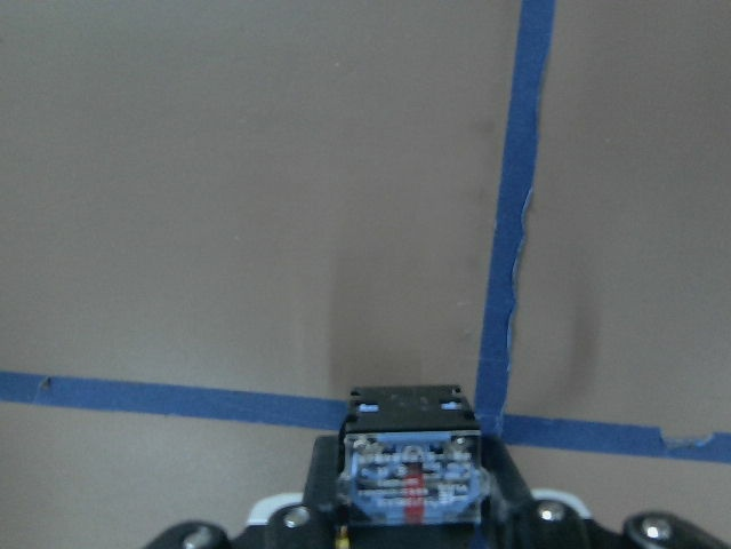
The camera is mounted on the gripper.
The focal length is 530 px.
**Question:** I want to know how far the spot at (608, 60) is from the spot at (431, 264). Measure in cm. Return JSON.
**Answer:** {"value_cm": 8}

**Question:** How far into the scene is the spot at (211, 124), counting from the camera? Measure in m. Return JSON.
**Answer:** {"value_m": 0.16}

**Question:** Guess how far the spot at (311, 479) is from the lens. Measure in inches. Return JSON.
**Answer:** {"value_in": 5}

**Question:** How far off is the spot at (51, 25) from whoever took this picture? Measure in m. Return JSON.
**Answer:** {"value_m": 0.16}

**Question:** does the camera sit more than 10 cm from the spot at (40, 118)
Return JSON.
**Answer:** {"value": true}

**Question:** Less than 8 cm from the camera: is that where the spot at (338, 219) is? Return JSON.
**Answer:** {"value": false}

